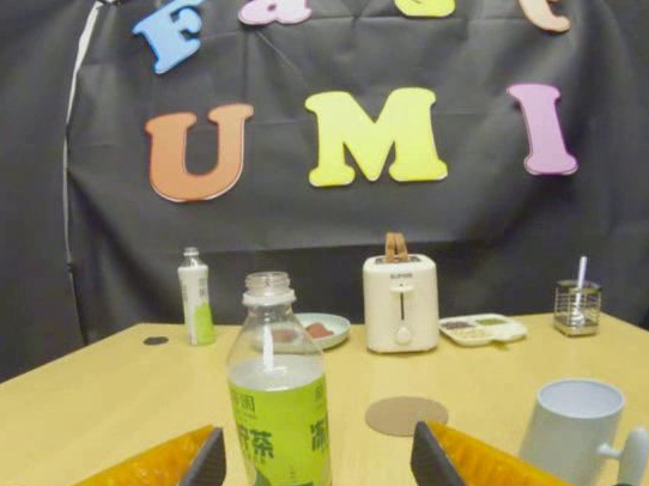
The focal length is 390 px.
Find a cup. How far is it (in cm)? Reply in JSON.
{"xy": [570, 431], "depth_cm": 20.2}
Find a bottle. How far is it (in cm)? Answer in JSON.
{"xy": [278, 389], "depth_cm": 19.8}
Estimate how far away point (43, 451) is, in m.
0.281
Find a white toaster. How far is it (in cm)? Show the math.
Pixel: (400, 281)
Edge pixels: (364, 305), (437, 301)
Span in the image = √((437 - 364)² + (305 - 301)²) = 73 px
Real span ≈ 12.1 cm
Distance from the camera = focal length · real span / span in the image = 390 · 12.1 / 73 = 64.6 cm
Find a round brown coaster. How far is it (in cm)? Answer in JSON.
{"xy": [394, 413], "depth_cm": 40.2}
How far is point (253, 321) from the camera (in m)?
0.217
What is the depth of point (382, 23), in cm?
87.8
